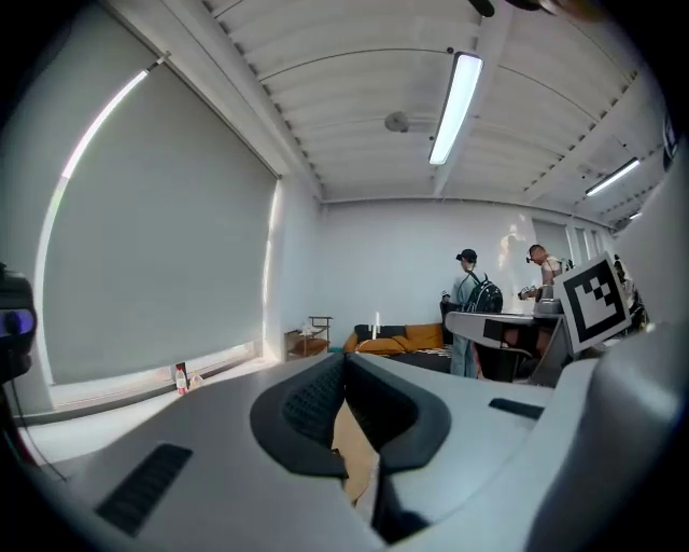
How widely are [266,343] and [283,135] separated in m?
2.47

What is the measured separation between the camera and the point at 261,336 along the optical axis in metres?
1.73

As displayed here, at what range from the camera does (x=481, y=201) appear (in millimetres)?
2581

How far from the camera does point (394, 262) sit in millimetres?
2797

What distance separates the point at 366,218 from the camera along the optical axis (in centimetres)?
297.0

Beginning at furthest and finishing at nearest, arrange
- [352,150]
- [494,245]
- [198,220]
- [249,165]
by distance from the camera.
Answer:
[494,245] → [352,150] → [249,165] → [198,220]

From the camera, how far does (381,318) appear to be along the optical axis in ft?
8.95

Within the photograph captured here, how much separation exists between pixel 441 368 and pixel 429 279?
4.742ft

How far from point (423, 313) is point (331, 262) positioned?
1.88 metres

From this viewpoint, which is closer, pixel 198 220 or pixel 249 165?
pixel 198 220

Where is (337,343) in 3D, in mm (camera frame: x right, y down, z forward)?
(-133, 1271, 2804)

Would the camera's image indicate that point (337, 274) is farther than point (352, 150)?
Yes

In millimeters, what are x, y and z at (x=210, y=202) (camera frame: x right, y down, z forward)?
(-1139, -601, 1089)

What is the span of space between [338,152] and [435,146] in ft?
4.25

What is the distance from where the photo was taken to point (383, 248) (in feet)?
9.37

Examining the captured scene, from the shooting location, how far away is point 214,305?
117.2 cm

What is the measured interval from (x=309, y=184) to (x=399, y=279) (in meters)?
2.19

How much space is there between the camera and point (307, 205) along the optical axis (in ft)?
8.13

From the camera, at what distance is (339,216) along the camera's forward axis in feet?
10.09

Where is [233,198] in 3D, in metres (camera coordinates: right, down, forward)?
(-1.086, -0.720, 1.326)

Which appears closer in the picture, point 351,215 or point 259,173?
point 259,173

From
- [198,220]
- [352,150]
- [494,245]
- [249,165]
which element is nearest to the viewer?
[198,220]

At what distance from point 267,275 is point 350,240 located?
64.68 inches
